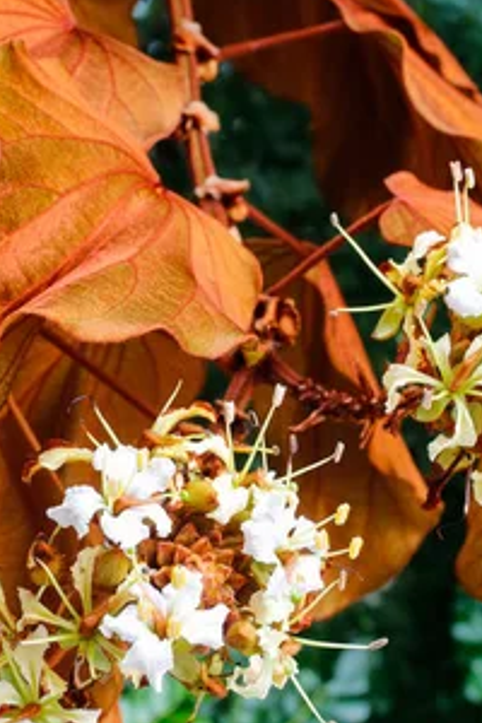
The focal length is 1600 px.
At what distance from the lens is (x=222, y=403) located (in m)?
0.49

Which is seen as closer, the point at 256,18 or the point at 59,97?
the point at 59,97

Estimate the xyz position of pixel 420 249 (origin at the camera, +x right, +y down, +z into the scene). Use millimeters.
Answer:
(57, -35, 509)

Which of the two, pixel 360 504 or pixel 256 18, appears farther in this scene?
pixel 256 18

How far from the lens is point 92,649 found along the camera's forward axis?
46 centimetres

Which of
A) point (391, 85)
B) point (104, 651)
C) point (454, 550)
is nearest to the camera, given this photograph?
point (104, 651)

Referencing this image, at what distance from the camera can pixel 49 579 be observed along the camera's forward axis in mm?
482

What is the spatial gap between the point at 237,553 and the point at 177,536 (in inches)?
0.7

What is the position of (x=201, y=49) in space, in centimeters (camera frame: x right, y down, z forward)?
(-2, -13, 66)

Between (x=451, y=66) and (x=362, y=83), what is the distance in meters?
0.05

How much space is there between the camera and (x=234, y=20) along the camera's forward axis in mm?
846

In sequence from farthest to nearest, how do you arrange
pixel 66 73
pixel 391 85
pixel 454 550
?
pixel 454 550 → pixel 391 85 → pixel 66 73

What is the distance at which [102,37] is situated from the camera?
2.07ft

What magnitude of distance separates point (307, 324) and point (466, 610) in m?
0.41

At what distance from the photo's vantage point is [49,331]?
0.57 metres

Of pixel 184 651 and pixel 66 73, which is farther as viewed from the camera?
pixel 66 73

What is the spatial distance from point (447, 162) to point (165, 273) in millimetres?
239

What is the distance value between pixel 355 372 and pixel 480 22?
2.11 feet

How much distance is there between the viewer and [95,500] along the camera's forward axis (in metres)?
0.46

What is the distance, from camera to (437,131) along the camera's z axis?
2.27 ft

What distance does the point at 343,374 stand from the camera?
2.09ft

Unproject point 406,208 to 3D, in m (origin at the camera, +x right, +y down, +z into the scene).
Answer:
(0.06, -0.05, 0.55)

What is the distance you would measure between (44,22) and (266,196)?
0.49 metres
